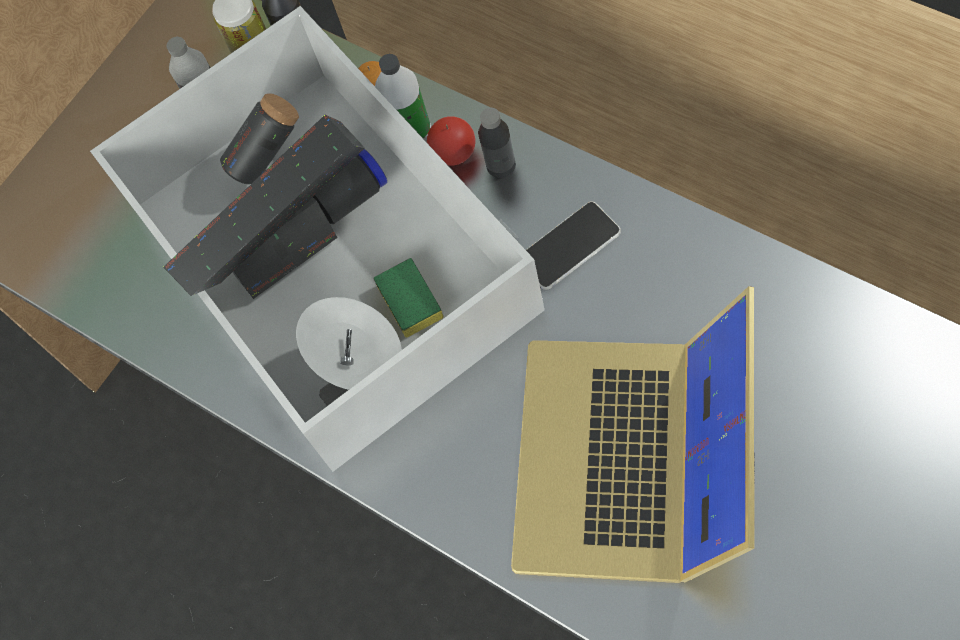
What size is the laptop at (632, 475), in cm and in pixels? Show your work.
Actual size ≈ 34.8 cm
Edges: (632, 343), (632, 579)
Apparent size = 579 - 343 = 236 px
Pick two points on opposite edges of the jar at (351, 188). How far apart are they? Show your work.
Actual size ≈ 11.5 cm
Edges: (324, 214), (377, 164)
Apparent size = sqrt((377 - 324)^2 + (214 - 164)^2) = 73 px
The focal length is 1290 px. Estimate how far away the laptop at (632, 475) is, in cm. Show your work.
Depth = focal length * actual size / apparent size = 1290 * 34.8 / 236 = 190.2 cm
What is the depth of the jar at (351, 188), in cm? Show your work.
Depth = focal length * actual size / apparent size = 1290 * 11.5 / 73 = 203.2 cm
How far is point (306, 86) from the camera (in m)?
2.181
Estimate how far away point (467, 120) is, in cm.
211.6
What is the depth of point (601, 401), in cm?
187.0
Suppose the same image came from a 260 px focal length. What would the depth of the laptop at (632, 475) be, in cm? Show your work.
Depth = focal length * actual size / apparent size = 260 * 34.8 / 236 = 38.3 cm
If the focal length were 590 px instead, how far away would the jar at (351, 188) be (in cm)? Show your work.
Depth = focal length * actual size / apparent size = 590 * 11.5 / 73 = 92.9 cm
